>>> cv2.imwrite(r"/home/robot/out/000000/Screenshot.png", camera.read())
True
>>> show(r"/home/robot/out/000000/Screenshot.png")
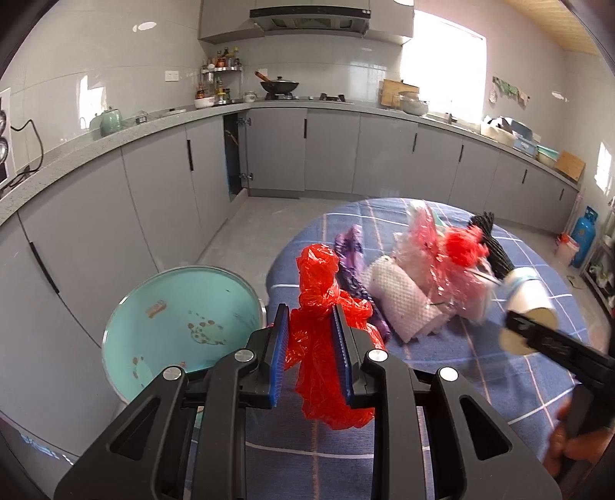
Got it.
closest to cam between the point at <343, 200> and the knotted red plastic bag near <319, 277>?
the knotted red plastic bag near <319, 277>
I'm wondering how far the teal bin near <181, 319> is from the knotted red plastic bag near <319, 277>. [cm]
about 34.2cm
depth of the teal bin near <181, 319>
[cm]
about 35.1cm
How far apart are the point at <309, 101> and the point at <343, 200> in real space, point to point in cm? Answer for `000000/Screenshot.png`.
about 82.5cm
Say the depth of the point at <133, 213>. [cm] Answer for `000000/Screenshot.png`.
about 61.7cm
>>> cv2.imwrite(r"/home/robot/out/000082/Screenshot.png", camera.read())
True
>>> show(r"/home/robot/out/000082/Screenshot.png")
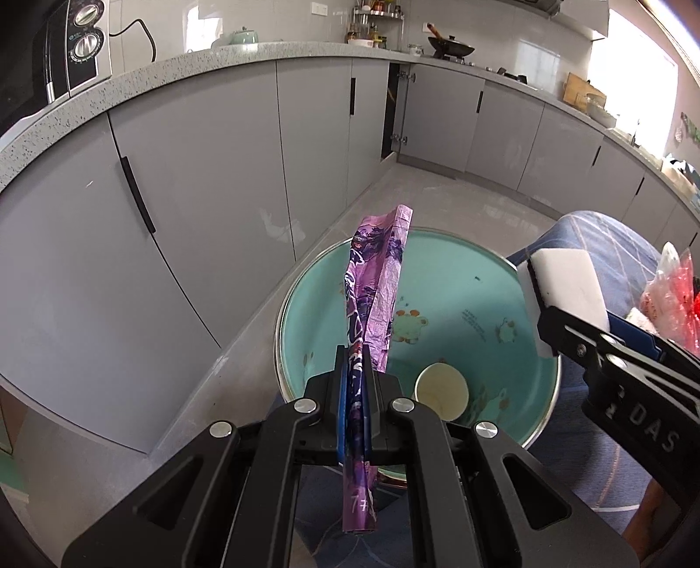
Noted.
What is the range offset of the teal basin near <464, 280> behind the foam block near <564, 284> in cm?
about 15.7cm
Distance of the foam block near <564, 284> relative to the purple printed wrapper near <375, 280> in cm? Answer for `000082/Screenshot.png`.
about 10.9cm
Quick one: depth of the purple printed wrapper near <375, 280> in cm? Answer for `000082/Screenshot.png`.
about 15.7cm
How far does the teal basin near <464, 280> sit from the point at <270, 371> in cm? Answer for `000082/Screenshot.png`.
about 62.7cm
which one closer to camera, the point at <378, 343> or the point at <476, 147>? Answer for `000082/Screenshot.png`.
the point at <378, 343>
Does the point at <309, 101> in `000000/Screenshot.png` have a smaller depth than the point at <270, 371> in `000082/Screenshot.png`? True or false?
false
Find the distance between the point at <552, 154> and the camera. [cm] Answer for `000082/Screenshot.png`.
about 113.8cm
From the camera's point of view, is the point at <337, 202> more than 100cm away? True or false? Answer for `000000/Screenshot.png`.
true
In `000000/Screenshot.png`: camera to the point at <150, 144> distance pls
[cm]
about 62.7cm
